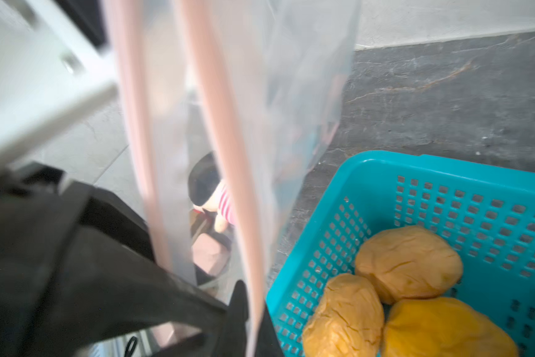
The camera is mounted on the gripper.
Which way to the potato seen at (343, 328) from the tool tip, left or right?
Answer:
Right
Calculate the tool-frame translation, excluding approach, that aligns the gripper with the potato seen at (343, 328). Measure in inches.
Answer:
Right 3.0 inches, down 3.9 inches
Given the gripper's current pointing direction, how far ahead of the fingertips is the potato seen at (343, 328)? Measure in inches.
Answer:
1.6 inches
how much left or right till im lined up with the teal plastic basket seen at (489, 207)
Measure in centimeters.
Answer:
Right 18.6 centimeters
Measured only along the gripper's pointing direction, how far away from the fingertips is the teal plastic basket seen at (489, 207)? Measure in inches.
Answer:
2.9 inches
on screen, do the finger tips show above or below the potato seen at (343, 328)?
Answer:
Above
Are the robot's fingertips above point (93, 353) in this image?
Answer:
Yes
